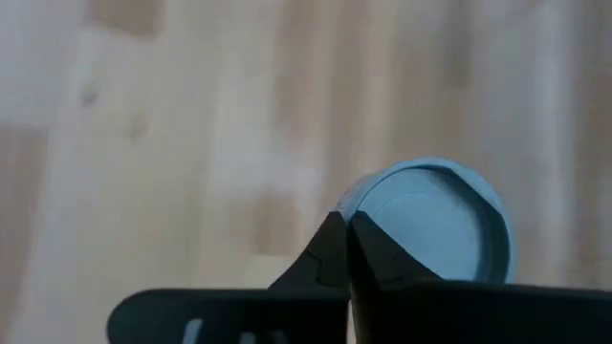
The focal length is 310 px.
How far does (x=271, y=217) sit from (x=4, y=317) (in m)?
0.16

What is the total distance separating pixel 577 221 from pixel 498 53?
21.2 cm

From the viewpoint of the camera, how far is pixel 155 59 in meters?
0.21

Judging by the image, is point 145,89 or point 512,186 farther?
point 512,186

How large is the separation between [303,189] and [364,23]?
0.521 ft

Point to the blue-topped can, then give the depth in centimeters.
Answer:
(435,225), 12.4 centimeters

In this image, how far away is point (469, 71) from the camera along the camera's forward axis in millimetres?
314

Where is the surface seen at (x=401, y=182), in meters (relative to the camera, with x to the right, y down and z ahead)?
(0.035, 0.003, 0.121)

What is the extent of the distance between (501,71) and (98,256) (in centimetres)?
39.9

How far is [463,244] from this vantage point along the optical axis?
12.7 cm

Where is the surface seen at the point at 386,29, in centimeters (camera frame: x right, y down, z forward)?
(7.0, -13.3, 28.2)

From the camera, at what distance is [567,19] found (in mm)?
377

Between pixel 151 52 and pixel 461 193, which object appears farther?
pixel 151 52

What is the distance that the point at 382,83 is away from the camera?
27.6 centimetres

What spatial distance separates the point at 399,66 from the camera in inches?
11.17

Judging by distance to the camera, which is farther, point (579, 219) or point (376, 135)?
point (579, 219)

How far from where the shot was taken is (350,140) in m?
0.26

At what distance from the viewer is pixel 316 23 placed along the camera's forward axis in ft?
0.85
